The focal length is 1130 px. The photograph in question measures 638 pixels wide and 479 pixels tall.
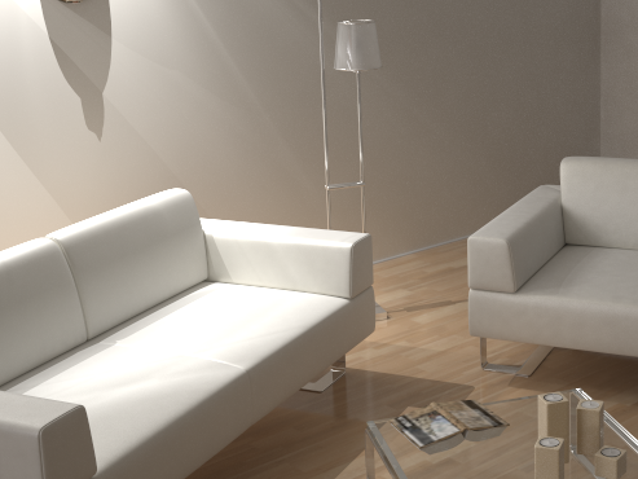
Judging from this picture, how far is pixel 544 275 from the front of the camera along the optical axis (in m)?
4.24

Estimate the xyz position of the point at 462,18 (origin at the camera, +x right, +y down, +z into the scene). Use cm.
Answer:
(75, -116, 587)

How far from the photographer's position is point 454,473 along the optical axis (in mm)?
3109

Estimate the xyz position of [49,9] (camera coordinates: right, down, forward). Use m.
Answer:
(-1.06, -0.91, 4.56)

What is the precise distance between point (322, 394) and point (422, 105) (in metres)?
2.04

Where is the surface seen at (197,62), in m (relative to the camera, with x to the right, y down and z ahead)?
(-0.53, -0.77, 4.99)

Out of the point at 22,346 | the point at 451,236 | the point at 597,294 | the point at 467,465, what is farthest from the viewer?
the point at 451,236

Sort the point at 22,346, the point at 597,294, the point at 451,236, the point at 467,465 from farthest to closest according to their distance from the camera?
1. the point at 451,236
2. the point at 597,294
3. the point at 22,346
4. the point at 467,465

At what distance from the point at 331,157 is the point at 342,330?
63.5 inches

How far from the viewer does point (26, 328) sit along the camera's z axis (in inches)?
142

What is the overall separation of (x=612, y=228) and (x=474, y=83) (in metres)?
1.75

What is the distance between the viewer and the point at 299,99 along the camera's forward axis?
5.35 metres

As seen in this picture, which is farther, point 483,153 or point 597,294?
point 483,153

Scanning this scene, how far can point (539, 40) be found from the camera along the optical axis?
6246mm

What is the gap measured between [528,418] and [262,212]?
2251 millimetres

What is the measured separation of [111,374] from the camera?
3537 millimetres

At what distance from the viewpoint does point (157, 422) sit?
3.23 m

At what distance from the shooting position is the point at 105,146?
4819mm

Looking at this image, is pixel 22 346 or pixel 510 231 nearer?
pixel 22 346

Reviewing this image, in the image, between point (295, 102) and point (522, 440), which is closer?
point (522, 440)

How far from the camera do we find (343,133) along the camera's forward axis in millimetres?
5549

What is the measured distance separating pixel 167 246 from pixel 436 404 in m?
1.29

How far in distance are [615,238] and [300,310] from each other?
1.36 metres
